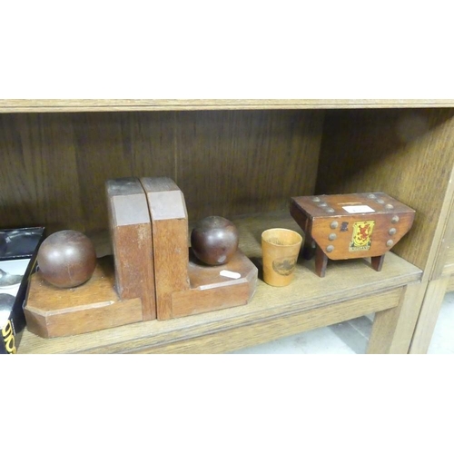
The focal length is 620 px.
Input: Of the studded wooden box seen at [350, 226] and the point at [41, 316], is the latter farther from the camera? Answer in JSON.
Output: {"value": false}
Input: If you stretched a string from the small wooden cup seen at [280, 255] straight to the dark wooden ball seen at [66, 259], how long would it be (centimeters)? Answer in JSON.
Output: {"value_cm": 24.2}
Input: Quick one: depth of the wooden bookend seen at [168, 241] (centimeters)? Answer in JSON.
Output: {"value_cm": 64.4}
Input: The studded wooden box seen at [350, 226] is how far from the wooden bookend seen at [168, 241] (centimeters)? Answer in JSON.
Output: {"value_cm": 23.1}
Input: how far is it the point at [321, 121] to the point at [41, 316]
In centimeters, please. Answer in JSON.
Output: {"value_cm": 53.0}
